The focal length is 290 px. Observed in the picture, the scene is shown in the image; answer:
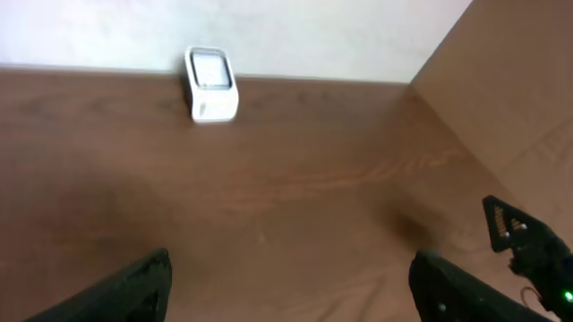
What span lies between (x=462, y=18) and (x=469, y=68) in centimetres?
15.3

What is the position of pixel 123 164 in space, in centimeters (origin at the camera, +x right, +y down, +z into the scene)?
(-25.3, 0.4, 44.4)

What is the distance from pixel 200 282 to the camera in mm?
381

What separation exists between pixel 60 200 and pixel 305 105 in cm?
52.4

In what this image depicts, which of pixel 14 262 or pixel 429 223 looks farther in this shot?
pixel 429 223

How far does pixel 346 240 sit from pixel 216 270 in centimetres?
23.1

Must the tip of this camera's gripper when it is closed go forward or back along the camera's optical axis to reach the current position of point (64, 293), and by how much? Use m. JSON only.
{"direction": "forward", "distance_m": 0.225}

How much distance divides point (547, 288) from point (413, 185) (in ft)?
1.122

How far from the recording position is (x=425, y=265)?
0.084 meters

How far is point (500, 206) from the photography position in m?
0.391

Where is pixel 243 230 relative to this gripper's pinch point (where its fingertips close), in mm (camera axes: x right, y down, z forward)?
(-68, 73, 356)

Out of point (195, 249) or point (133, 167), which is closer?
point (195, 249)

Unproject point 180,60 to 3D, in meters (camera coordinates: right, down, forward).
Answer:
(-0.223, -0.209, 0.597)

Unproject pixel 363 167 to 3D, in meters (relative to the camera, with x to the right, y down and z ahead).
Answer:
(0.171, 0.014, 0.658)

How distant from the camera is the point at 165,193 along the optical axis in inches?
17.37

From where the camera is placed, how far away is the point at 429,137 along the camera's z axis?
86.5 cm

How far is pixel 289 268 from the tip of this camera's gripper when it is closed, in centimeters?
36.8

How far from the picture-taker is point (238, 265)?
41.4 cm

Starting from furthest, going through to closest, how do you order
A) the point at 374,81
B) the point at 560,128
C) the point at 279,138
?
the point at 374,81, the point at 560,128, the point at 279,138

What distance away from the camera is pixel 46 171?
0.394m

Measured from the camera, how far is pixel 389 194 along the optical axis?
63.3 centimetres

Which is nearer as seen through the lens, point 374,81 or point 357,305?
point 357,305

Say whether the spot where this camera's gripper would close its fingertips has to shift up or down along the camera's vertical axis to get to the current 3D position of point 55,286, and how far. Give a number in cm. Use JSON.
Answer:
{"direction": "down", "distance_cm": 10.6}

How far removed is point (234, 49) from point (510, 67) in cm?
75.4

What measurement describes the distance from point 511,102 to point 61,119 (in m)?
1.052

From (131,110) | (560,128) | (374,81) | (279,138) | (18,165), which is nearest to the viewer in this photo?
(18,165)

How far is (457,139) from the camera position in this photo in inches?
36.49
